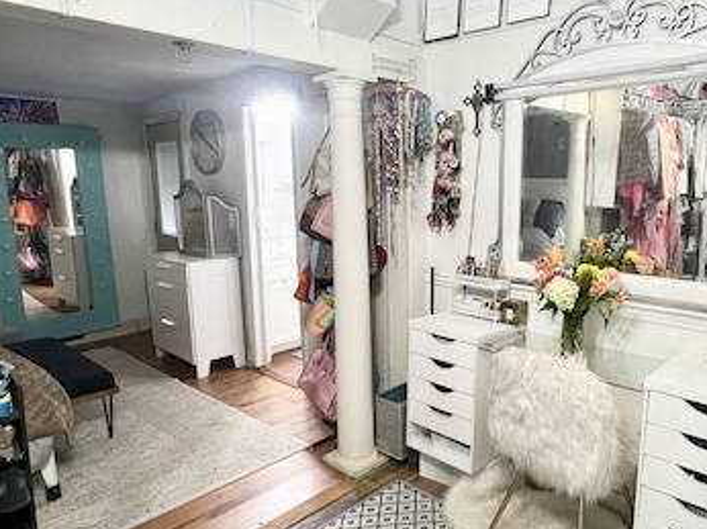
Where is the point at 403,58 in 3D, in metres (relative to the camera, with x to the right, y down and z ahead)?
(0.26, -0.98, 2.55)

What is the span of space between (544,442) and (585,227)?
0.94m

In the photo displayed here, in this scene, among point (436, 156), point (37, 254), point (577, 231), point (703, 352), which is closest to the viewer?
point (703, 352)

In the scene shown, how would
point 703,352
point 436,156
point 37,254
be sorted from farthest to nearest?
point 37,254 > point 436,156 > point 703,352

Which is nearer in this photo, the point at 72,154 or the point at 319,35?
the point at 319,35

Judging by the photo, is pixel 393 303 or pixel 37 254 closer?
pixel 393 303

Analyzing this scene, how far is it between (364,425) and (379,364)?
1.39 feet

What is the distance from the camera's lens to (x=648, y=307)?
1.96 metres

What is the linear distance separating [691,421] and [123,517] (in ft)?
7.39

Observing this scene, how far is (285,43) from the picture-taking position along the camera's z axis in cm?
212

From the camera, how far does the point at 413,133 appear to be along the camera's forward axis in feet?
8.59

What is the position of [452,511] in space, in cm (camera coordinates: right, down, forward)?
(43, 105, 222)

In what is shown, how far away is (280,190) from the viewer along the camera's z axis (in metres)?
4.43

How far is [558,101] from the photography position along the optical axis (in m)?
2.16

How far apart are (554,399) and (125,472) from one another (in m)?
2.11

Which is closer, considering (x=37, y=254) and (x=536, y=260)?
(x=536, y=260)

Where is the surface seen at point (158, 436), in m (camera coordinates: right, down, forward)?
(-1.04, 0.94, 3.10)

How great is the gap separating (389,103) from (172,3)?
3.49 feet

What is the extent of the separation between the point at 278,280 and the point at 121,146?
78.6 inches

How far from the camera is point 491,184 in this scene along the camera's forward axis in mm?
2454

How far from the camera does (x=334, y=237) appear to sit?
2571 millimetres

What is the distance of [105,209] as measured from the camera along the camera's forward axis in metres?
4.83

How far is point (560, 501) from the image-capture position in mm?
2170
